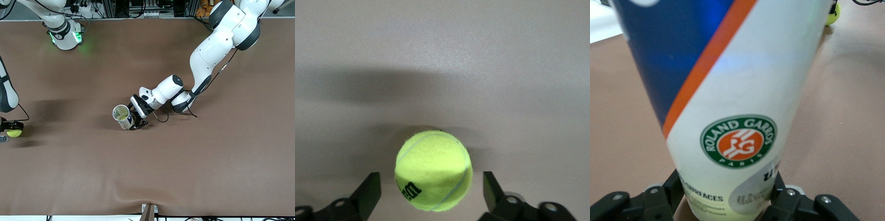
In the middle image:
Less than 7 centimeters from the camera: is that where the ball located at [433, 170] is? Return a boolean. False
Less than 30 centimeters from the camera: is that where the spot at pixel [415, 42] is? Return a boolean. True
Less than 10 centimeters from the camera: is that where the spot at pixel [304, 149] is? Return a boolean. False
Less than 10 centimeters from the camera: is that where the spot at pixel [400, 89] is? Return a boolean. False
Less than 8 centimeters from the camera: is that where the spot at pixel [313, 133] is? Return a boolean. False
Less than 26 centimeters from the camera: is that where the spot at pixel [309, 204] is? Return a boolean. True
